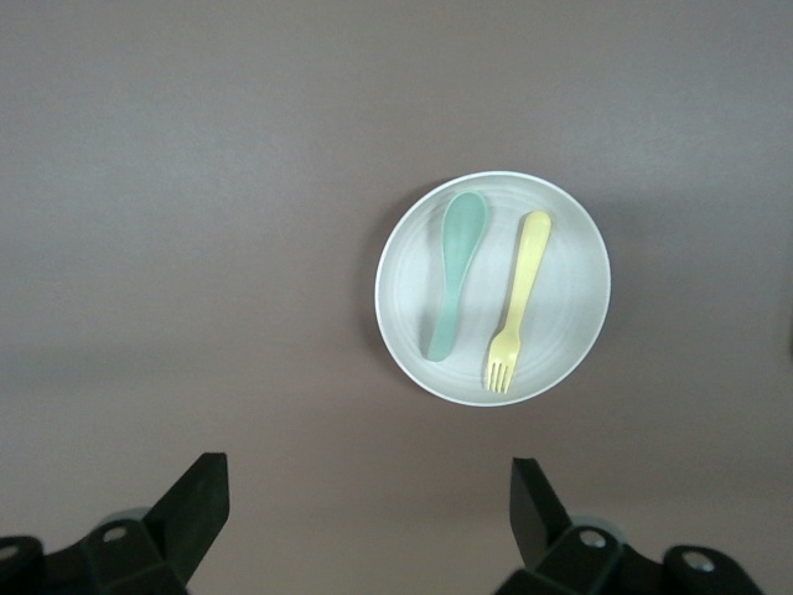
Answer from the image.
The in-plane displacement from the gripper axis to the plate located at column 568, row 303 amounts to 16 cm to the right and 4 cm up.
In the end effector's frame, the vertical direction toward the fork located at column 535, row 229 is up.
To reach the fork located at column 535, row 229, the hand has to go right.
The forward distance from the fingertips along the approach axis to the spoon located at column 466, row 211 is 24 cm.
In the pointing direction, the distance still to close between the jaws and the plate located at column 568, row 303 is 27 cm.
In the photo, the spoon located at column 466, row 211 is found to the right of the gripper.
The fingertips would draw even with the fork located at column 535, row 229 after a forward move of 25 cm.
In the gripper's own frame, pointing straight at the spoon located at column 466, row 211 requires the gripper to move up.
